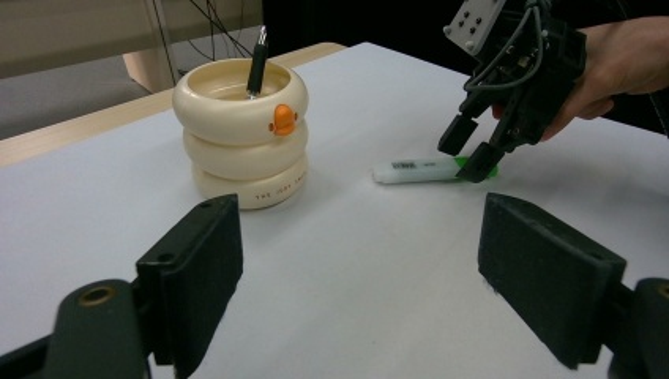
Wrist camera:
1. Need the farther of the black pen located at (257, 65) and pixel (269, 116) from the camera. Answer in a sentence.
The black pen located at (257, 65) sits farther back.
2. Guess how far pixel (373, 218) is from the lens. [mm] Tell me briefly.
About 292 mm from the camera.
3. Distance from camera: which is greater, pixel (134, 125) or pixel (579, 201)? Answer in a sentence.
Pixel (134, 125) is further away.
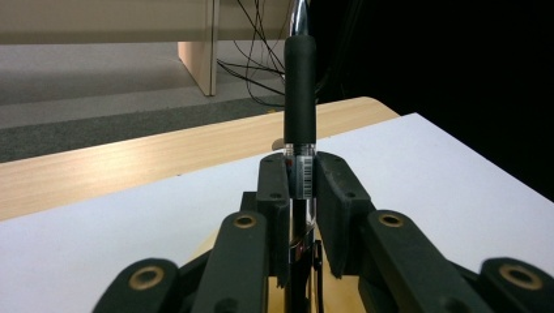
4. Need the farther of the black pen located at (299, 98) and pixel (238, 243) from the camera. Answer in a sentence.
The black pen located at (299, 98) sits farther back.
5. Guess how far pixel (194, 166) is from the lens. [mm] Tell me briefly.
About 327 mm from the camera.
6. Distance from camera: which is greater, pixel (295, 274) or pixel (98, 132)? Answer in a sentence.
Pixel (98, 132) is further away.
